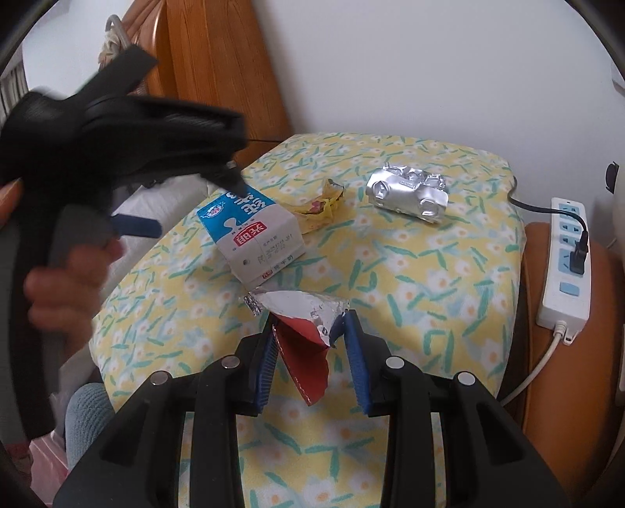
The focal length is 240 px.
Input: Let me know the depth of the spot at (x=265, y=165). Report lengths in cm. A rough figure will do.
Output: 36 cm.
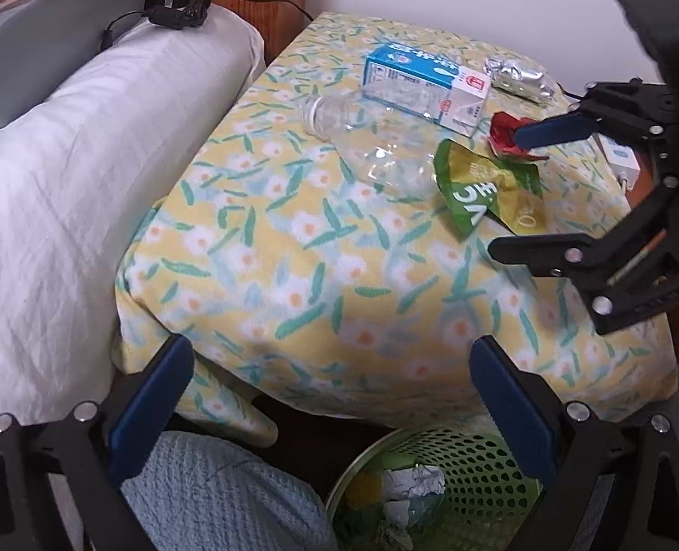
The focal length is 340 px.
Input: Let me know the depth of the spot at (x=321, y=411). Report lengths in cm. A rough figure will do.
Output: 27 cm.
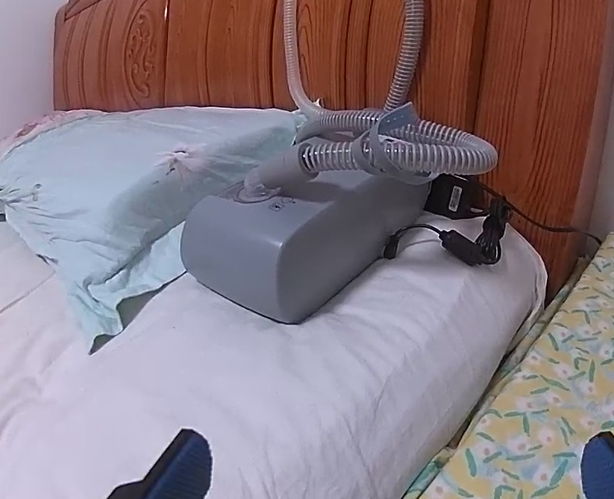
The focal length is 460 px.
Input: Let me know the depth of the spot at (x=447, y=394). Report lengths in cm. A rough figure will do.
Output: 33 cm.
